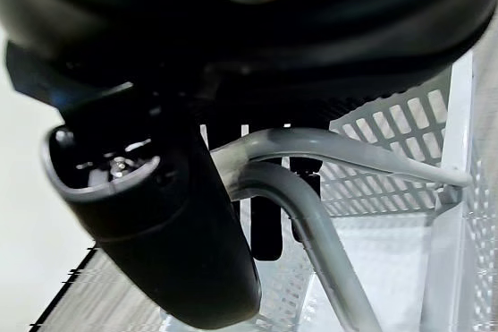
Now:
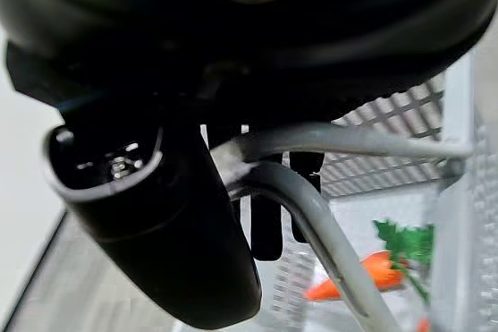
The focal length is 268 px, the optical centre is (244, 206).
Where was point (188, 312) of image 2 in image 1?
on the gripper
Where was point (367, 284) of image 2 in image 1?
moved
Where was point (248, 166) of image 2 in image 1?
moved
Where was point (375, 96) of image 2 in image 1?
on the gripper
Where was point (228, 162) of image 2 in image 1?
moved
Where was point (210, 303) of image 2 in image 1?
on the gripper
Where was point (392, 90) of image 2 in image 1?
on the gripper
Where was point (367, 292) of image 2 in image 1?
moved
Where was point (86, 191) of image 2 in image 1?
on the gripper
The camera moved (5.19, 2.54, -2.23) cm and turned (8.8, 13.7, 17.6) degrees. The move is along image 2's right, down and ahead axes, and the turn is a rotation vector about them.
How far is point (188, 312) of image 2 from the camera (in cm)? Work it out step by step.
In image 1: it moves with the camera, so can't triangulate
Depth by eye: about 7.7 cm
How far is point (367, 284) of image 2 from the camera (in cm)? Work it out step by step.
In image 1: it moved, so can't triangulate
Depth by eye: about 10.0 cm
